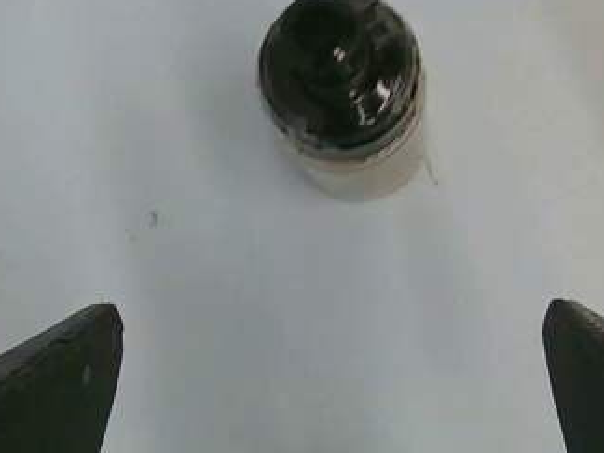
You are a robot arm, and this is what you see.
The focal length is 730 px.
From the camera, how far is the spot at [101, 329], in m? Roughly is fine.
The camera is 0.14 m from the spot at [101, 329].
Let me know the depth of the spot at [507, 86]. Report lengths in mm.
I'd estimate 348 mm.
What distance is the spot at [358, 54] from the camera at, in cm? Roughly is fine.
Depth: 23 cm.
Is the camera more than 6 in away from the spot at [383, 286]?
Yes.
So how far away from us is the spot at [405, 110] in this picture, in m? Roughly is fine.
Roughly 0.25 m from the viewpoint.
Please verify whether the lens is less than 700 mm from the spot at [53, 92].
Yes.
